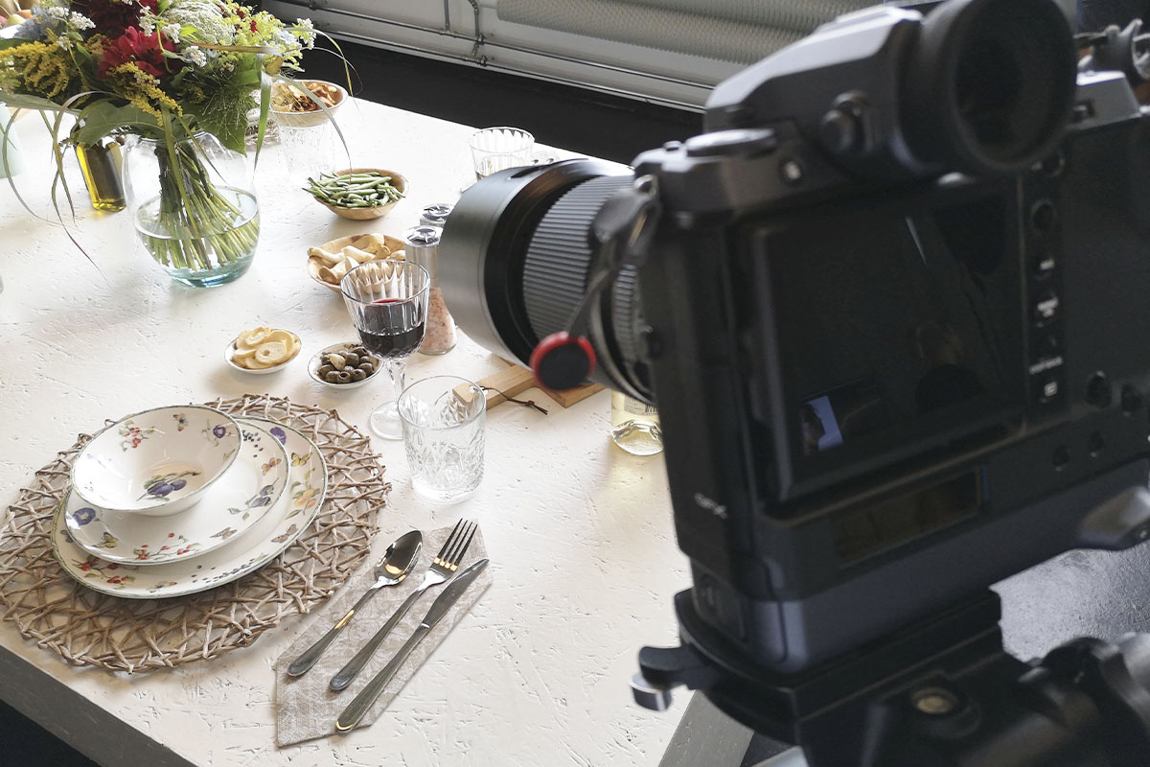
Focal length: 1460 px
Of the two, the wine glass near (387, 323) and the linen napkin, the farther is the wine glass.
Of the point at (701, 236) and the knife, nearest the camera position is the point at (701, 236).
In the real scene, the knife near (407, 649) and the wine glass near (387, 323) are separated by 36 centimetres, point to point.
